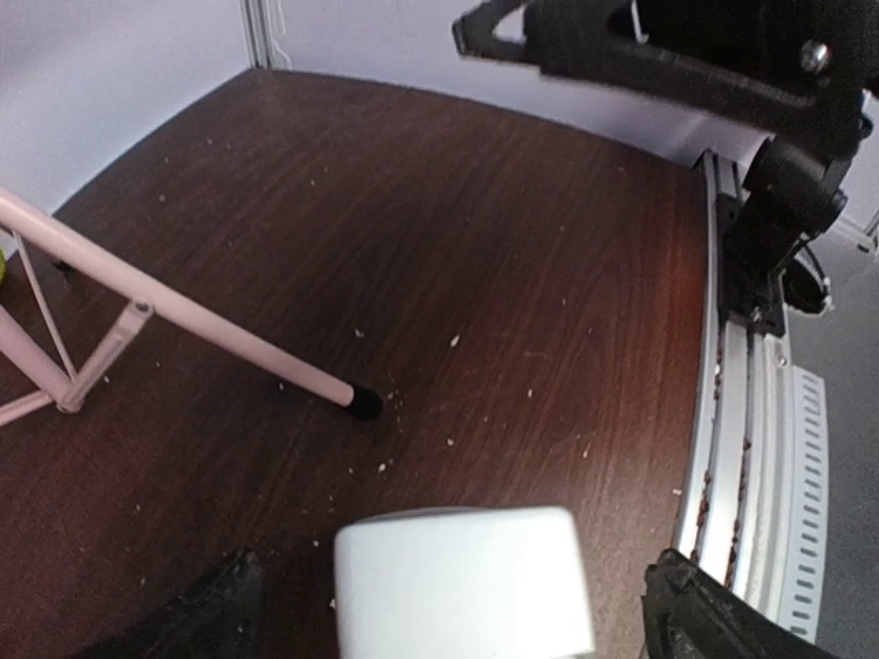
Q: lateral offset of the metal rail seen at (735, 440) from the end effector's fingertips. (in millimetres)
Right 203 millimetres
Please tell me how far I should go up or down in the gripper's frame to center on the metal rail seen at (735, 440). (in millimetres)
Down 95 millimetres
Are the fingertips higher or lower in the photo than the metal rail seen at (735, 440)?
Lower
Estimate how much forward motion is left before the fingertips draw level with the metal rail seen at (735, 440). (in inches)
6.8 inches
